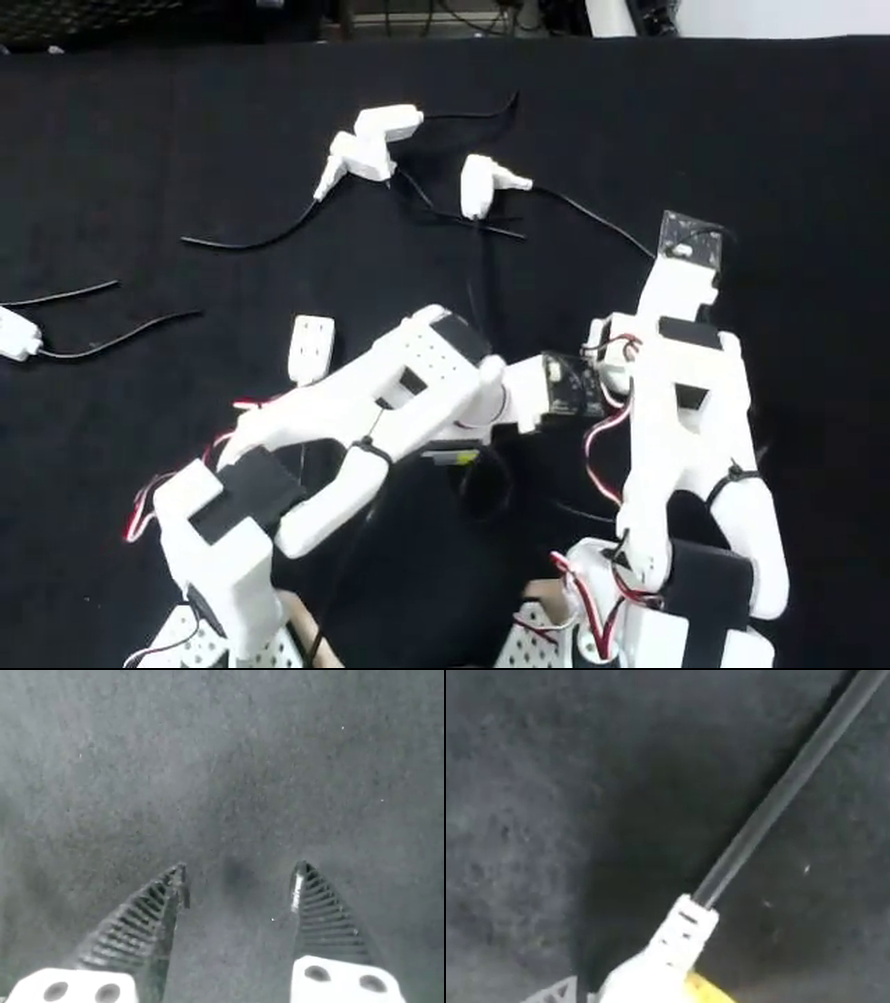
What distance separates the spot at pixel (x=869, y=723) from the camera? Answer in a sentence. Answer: The scene depth at the spot at pixel (x=869, y=723) is 4.2 inches.
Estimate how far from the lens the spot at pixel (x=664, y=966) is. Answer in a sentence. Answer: The spot at pixel (x=664, y=966) is at a depth of 4.4 inches.
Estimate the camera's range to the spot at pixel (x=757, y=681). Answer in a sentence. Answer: In this image, the depth of the spot at pixel (x=757, y=681) is roughly 3.9 inches.
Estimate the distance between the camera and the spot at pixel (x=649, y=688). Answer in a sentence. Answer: The spot at pixel (x=649, y=688) lies at roughly 3.8 inches from the camera.
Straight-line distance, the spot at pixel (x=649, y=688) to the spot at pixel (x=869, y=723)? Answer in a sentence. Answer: A straight line from the spot at pixel (x=649, y=688) to the spot at pixel (x=869, y=723) would be 1.7 inches long.
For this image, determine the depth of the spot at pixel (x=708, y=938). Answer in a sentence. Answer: Seen from the camera, the spot at pixel (x=708, y=938) lies at a depth of 4.8 inches.
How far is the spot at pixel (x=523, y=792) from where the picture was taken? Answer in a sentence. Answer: The range from the camera to the spot at pixel (x=523, y=792) is 4.0 inches.
